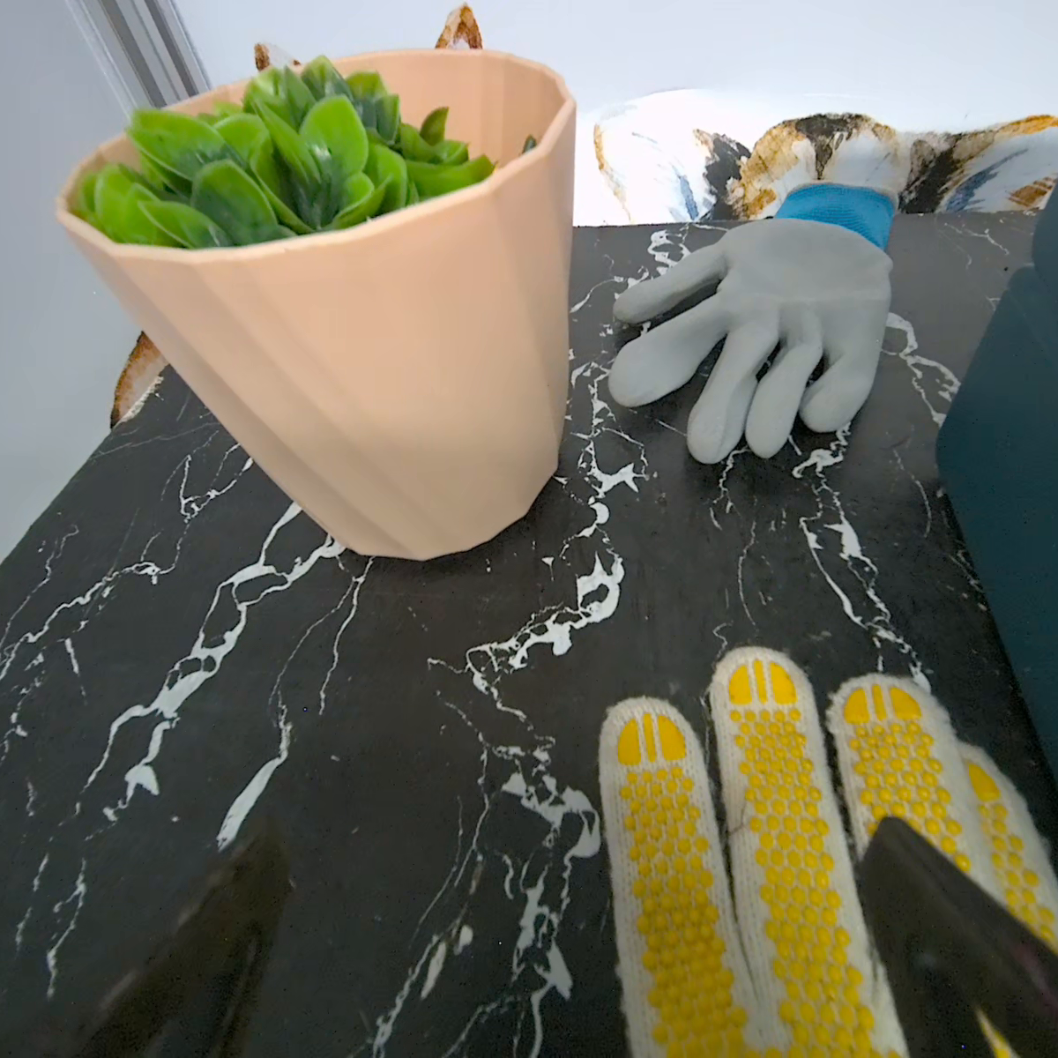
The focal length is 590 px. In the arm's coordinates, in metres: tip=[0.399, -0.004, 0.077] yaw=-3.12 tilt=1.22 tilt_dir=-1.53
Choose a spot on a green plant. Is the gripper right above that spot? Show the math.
Green plant: pixel (303, 160)
Spot straight below the gripper: (599, 936)
Offset right in the image ~ -0.063 m
Offset up in the image ~ 0.128 m
Image right, in the arm's axes = (cos(yaw), sin(yaw)) = (cos(-3.12), sin(-3.12)) = (-1.000, -0.022)
Image up, in the arm's axes = (-sin(yaw), cos(yaw)) = (0.022, -1.000)
Move = offset right * image right + offset up * image up = -0.063 * (-1.000, -0.022) + 0.128 * (0.022, -1.000) = (0.066, -0.127) m
New position = tip + move = (0.399, -0.004) + (0.066, -0.127) = (0.465, -0.131) m
Distance to move = sqrt(0.066**2 + (-0.127)**2) = 0.143 m
Lined up (within 0.02 m)? 0.143 >= 0.02, so no
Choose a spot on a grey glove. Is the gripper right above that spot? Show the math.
Grey glove: pixel (797, 273)
Spot straight below the gripper: (599, 936)
Offset right in the image ~ 0.100 m
Offset up in the image ~ 0.240 m
Image right, in the arm's axes = (cos(yaw), sin(yaw)) = (cos(-3.12), sin(-3.12)) = (-1.000, -0.022)
Image up, in the arm's axes = (-sin(yaw), cos(yaw)) = (0.022, -1.000)
Move = offset right * image right + offset up * image up = 0.100 * (-1.000, -0.022) + 0.240 * (0.022, -1.000) = (-0.095, -0.242) m
New position = tip + move = (0.399, -0.004) + (-0.095, -0.242) = (0.304, -0.246) m
Distance to move = sqrt((-0.095)**2 + (-0.242)**2) = 0.260 m
Lined up (within 0.02 m)? 0.260 >= 0.02, so no
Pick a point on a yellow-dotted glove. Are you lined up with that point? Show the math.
Yellow-dotted glove: pixel (756, 975)
Spot straight below the gripper: (599, 936)
Offset right in the image ~ 0.035 m
Offset up in the image ~ -0.009 m
Image right, in the arm's axes = (cos(yaw), sin(yaw)) = (cos(-3.12), sin(-3.12)) = (-1.000, -0.022)
Image up, in the arm's axes = (-sin(yaw), cos(yaw)) = (0.022, -1.000)
Move = offset right * image right + offset up * image up = 0.035 * (-1.000, -0.022) + (-0.009) * (0.022, -1.000) = (-0.035, 0.008) m
New position = tip + move = (0.399, -0.004) + (-0.035, 0.008) = (0.364, 0.004) m
Distance to move = sqrt((-0.035)**2 + 0.008**2) = 0.036 m
Lined up (within 0.02 m)? 0.036 >= 0.02, so no
